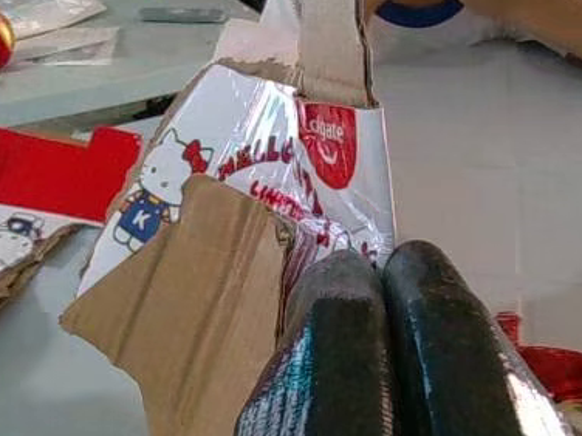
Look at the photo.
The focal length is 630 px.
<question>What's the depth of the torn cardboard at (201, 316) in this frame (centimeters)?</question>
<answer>around 14.7 centimeters</answer>
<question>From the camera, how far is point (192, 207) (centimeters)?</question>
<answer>around 15.8 centimeters</answer>
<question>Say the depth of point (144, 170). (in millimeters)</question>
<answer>around 167 millimeters</answer>
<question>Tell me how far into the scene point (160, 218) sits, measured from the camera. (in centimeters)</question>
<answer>around 16.2 centimeters</answer>
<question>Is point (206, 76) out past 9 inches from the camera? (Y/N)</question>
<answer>N</answer>
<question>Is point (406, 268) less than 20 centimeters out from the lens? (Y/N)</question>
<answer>Y</answer>
